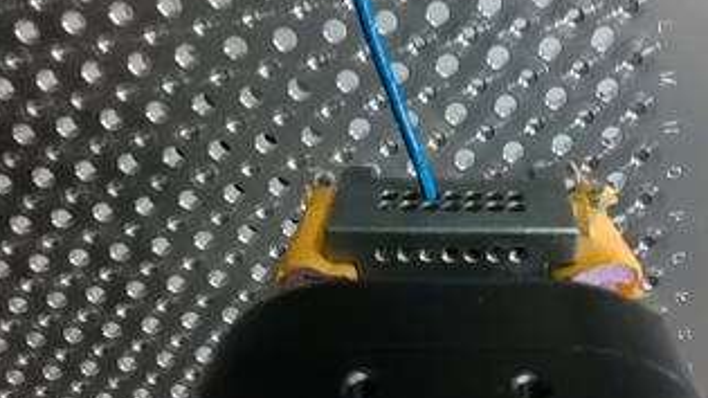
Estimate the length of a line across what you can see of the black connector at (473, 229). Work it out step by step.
True size: about 4.5 cm
Endpoints: (328, 221), (579, 235)
Apparent size = sqrt((579 - 328)^2 + (235 - 221)^2) = 251 px
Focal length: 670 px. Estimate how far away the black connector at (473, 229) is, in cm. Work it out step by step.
Distance = focal length * true size / apparent size = 670 * 4.5 / 251 = 12.0 cm
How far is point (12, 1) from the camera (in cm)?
26.2
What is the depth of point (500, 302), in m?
0.082
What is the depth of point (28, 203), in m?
0.298
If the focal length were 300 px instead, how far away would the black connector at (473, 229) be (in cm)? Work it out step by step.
Distance = focal length * true size / apparent size = 300 * 4.5 / 251 = 5.4 cm
